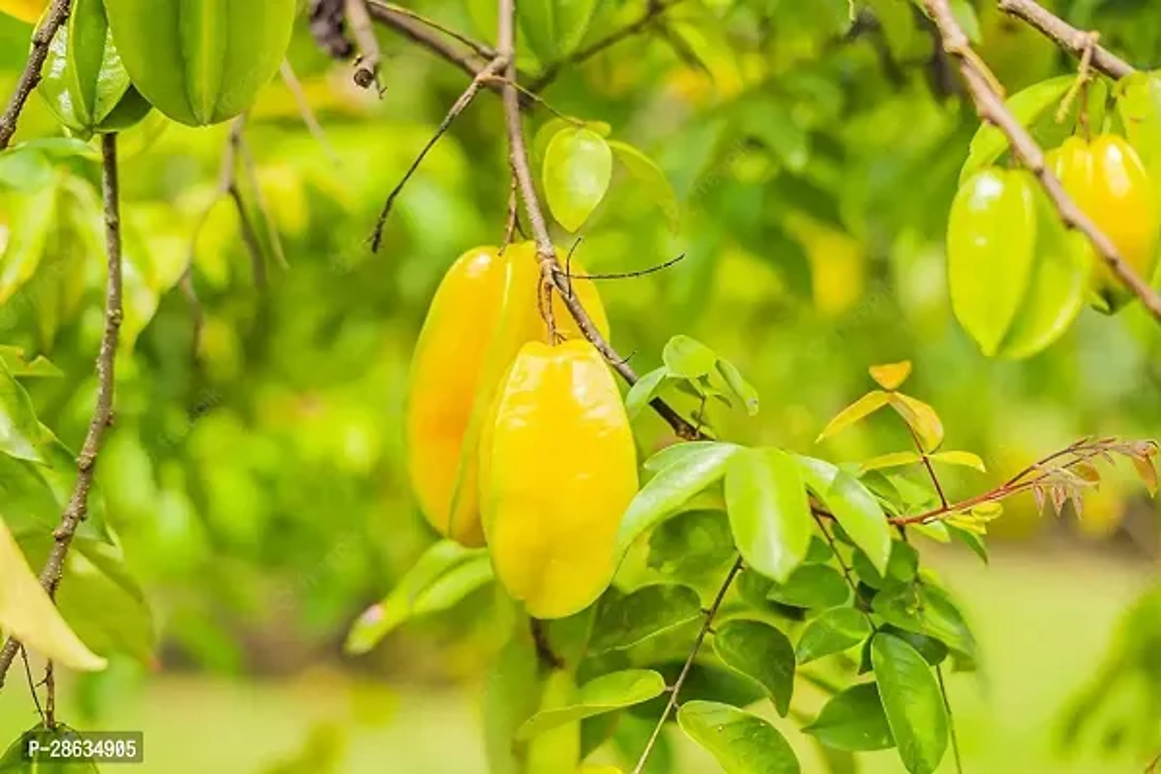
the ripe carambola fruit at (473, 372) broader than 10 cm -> no
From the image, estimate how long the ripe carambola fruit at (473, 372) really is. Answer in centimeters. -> 10.0
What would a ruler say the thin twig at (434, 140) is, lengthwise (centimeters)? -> 7.8
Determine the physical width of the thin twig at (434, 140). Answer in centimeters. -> 0.3
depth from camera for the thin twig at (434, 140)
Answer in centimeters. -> 73.7
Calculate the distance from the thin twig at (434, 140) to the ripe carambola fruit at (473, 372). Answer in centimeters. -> 8.7
